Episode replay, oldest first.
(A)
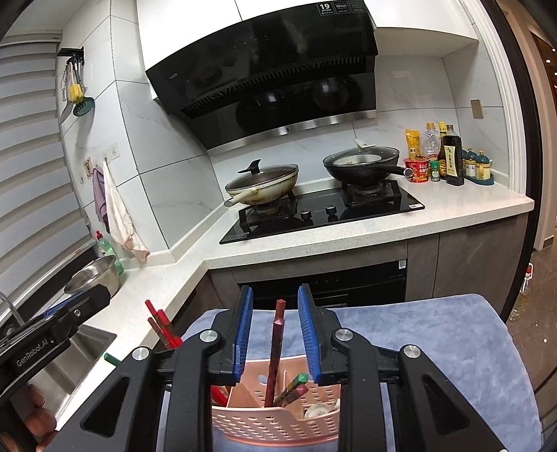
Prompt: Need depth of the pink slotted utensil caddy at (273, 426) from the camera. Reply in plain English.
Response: About 6.9 inches from the camera.

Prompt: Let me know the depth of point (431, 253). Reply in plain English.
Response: The depth is 24.4 inches.

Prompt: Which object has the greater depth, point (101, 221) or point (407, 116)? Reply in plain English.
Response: Point (407, 116) is the more distant one.

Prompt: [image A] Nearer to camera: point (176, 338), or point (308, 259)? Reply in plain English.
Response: Looks like point (176, 338).

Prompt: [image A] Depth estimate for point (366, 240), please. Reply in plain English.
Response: Somewhere near 24.8 inches.

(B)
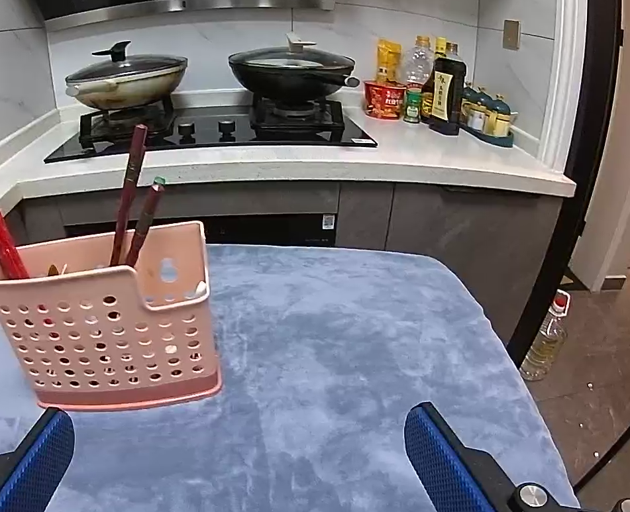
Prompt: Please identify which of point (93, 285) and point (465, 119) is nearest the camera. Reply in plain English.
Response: Going with point (93, 285).

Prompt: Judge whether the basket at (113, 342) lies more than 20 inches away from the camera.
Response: No

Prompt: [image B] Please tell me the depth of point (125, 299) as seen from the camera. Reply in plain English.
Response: Depth: 10.8 inches.

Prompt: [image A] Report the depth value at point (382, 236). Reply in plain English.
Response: 24.2 inches from the camera.

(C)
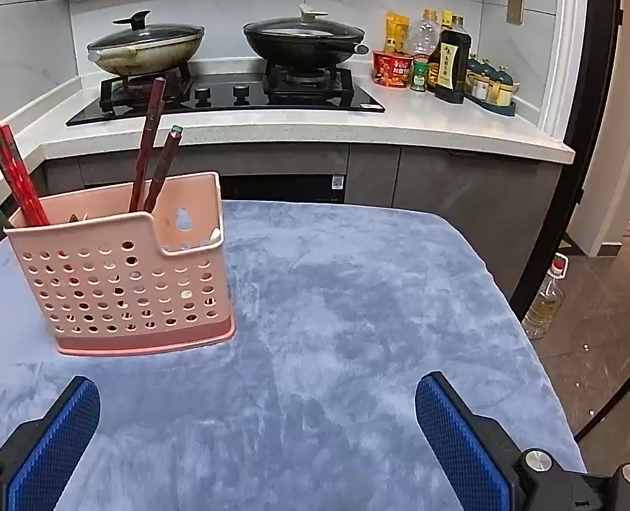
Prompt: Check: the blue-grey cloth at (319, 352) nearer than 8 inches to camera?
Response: No

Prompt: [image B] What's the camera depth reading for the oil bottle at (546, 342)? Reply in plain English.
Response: Around 52.6 inches.

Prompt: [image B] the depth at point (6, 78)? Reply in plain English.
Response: 30.7 inches.

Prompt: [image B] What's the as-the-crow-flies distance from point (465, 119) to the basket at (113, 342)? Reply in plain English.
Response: Straight line: 49.1 inches.

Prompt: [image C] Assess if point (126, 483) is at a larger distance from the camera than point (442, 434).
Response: Yes

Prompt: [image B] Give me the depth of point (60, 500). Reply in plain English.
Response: Point (60, 500) sits about 9.1 inches away.

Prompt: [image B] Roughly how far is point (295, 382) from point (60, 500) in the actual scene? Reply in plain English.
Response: Around 9.1 inches, point to point.

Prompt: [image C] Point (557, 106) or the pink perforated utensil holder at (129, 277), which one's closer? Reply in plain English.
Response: It looks like the pink perforated utensil holder at (129, 277) is nearer.

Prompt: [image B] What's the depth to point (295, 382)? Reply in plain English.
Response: It's roughly 14.2 inches from the lens.

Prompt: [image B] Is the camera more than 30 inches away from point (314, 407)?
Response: No

